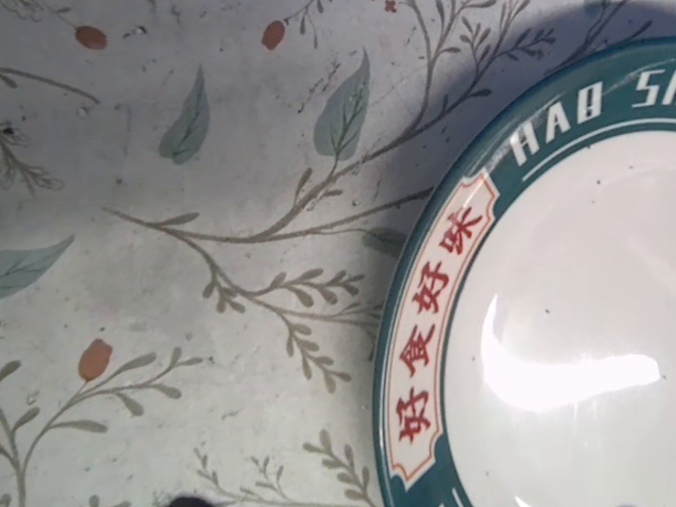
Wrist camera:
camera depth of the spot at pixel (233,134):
7.9 in
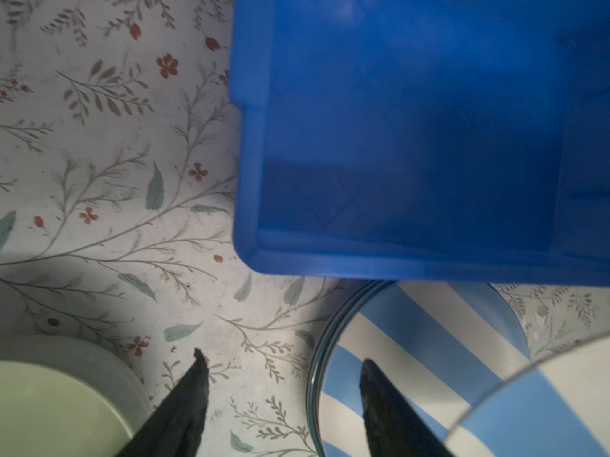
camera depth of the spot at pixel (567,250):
11.7 in
